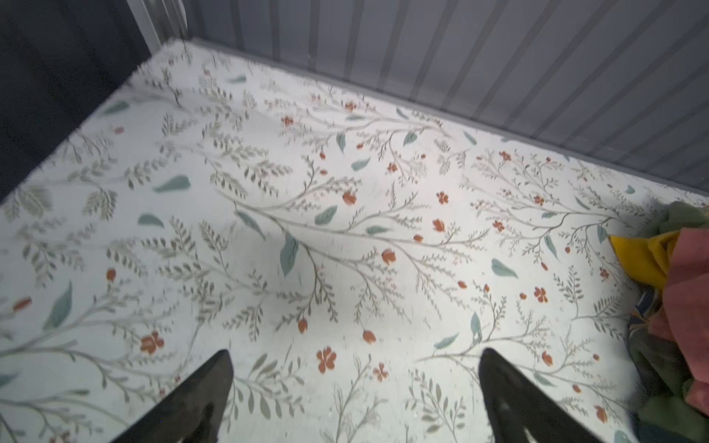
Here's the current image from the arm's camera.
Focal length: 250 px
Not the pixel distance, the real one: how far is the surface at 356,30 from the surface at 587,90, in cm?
34.8 centimetres
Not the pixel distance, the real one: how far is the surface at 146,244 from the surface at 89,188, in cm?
7.8 centimetres
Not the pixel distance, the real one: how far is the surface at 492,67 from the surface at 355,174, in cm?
26.2 centimetres
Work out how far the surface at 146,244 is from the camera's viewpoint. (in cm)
21.1 centimetres
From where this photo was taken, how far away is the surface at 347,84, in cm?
39.1 centimetres
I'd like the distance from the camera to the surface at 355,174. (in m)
0.294 metres
